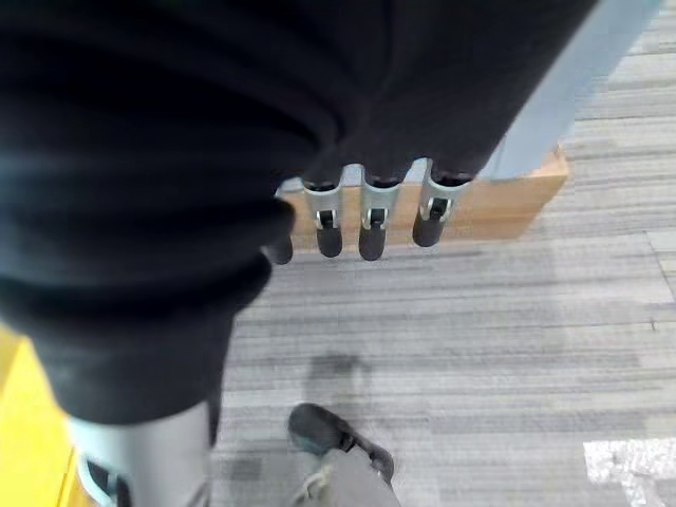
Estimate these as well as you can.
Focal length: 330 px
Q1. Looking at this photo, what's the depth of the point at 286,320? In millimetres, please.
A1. 591 mm

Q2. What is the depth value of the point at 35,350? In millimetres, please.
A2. 58 mm

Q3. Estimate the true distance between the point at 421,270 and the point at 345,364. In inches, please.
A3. 8.8 in

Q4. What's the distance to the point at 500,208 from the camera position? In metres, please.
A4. 0.569 m

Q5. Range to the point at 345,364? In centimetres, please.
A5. 56.2 cm

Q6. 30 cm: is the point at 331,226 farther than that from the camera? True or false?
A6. false

